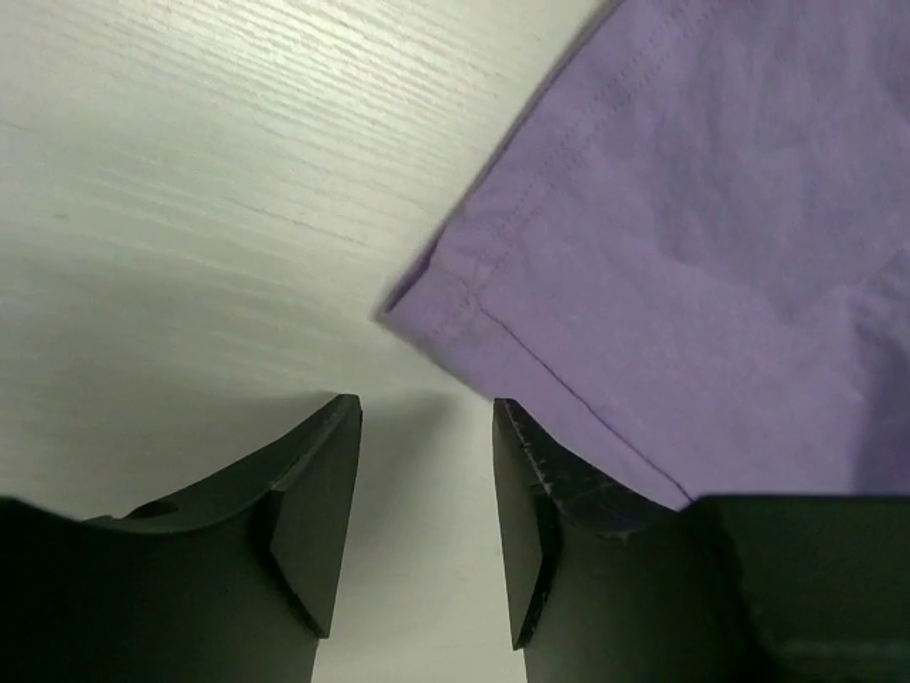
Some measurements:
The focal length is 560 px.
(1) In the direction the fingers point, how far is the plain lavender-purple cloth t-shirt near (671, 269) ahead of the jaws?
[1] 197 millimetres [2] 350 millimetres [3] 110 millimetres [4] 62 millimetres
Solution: 4
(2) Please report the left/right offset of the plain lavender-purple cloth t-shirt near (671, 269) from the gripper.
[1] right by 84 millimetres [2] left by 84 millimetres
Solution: 1
